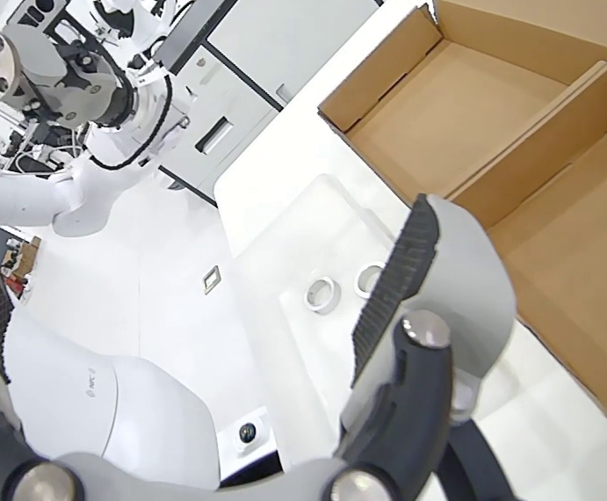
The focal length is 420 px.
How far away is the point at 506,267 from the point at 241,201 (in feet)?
1.751

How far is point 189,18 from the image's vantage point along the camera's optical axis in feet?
3.439

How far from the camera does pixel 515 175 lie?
0.447 meters

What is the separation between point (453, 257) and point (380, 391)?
3.0 centimetres

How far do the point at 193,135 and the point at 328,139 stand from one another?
0.450 metres

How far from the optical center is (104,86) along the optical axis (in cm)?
36.9

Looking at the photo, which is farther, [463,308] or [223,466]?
[223,466]

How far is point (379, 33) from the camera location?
2.630ft

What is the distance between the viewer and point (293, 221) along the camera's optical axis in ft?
1.924

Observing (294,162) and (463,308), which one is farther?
(294,162)

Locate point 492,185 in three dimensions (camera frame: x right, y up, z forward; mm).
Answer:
(180, 64, 446)

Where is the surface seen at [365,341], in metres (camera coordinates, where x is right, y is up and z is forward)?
(0.012, -0.019, 0.096)

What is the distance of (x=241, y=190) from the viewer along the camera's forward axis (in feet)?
2.880

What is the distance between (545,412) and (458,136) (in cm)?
32.7

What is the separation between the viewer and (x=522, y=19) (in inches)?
19.47

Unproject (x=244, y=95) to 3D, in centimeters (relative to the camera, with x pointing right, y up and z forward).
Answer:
(-15.2, 39.0, 102.3)

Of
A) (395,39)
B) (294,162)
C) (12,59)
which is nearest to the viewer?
(12,59)

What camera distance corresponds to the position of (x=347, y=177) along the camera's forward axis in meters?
0.675

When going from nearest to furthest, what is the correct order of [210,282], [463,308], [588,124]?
[463,308] < [588,124] < [210,282]

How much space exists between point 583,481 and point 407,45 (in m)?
0.577

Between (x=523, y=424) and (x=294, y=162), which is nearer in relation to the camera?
(x=523, y=424)

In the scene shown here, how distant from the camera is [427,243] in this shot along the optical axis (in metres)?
0.095

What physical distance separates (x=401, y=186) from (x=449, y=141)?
0.264 feet
